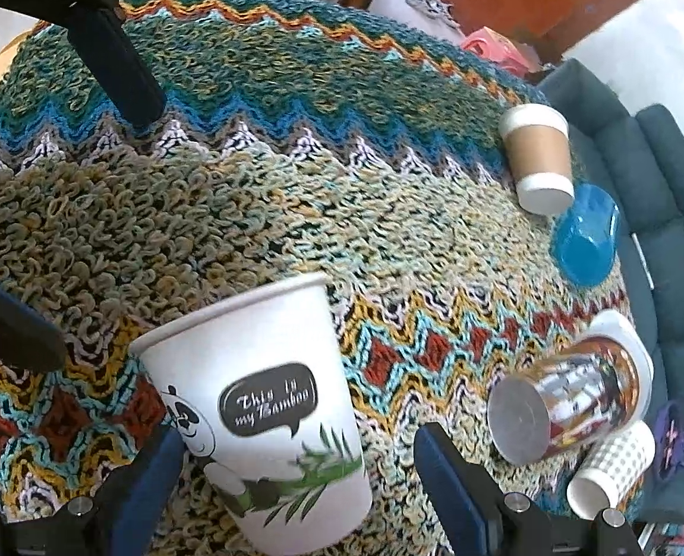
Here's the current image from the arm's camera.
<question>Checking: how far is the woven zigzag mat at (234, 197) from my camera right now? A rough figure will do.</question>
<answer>about 0.18 meters</answer>
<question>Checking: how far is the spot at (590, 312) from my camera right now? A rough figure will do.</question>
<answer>about 0.31 meters</answer>
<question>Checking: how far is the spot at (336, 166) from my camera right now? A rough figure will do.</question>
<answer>about 0.21 meters</answer>
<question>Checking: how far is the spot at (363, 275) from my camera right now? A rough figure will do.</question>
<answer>about 0.20 meters</answer>
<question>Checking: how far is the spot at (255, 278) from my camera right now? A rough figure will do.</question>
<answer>about 0.16 meters</answer>
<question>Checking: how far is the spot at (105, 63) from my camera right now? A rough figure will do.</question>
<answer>about 0.09 meters</answer>
